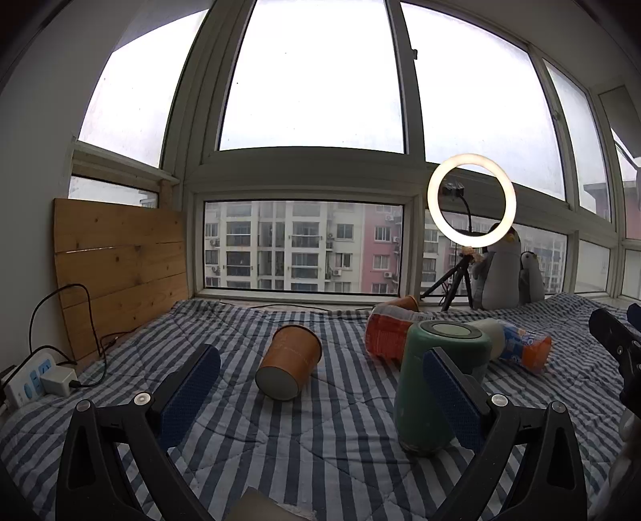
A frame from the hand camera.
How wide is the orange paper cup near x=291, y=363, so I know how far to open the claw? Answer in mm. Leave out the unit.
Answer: 60
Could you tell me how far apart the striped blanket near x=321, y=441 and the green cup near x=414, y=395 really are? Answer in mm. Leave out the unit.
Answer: 102
